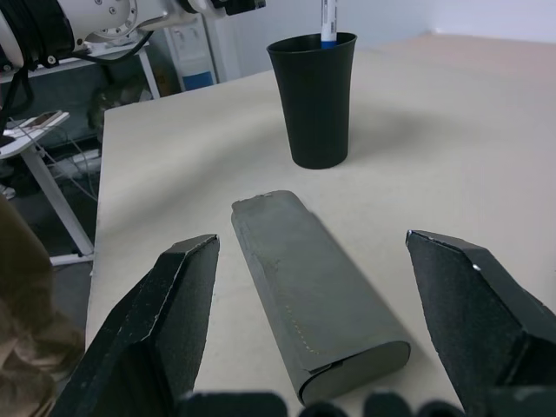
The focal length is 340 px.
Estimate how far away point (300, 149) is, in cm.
32.4
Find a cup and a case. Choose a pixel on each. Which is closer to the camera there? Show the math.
Cup: at (317, 97), depth ~ 28.9 cm
Case: at (317, 296), depth ~ 17.0 cm
Comparison: 17.0 < 28.9
Closer to the camera: case
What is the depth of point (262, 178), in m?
0.328
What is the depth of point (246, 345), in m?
0.187
